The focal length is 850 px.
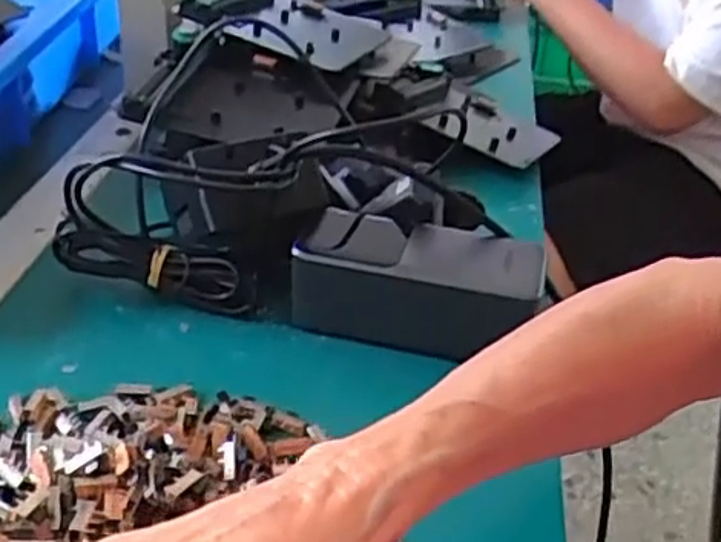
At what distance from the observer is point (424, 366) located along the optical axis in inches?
17.39

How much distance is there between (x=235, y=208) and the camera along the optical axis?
0.452 metres

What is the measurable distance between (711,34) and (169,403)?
0.769 meters

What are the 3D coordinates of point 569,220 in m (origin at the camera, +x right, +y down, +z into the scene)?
(0.266, -0.064, 1.066)

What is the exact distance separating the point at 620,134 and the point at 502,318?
2.749 feet

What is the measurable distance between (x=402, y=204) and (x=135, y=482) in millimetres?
210

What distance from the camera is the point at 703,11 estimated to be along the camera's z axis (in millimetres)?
945

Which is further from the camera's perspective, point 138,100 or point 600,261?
point 600,261

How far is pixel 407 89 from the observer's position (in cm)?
65.1

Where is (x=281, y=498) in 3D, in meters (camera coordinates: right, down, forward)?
(-0.021, 0.062, 0.232)

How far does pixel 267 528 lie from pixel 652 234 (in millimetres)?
952

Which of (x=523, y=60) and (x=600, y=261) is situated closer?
(x=523, y=60)

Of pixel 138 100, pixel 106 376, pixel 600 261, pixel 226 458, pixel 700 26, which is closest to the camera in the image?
pixel 226 458

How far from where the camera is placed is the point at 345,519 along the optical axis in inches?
8.96

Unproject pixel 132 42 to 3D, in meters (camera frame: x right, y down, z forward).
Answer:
(-0.185, -0.186, 0.707)

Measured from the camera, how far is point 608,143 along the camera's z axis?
1168 mm

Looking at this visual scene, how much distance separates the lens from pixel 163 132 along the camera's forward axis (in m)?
0.552

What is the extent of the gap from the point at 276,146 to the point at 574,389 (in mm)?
224

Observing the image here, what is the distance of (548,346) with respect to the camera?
0.296m

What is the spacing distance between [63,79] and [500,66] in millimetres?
393

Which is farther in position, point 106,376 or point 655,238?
point 655,238

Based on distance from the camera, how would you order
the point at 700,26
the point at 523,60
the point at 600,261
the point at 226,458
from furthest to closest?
1. the point at 600,261
2. the point at 700,26
3. the point at 523,60
4. the point at 226,458

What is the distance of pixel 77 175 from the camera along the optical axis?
1.406 ft
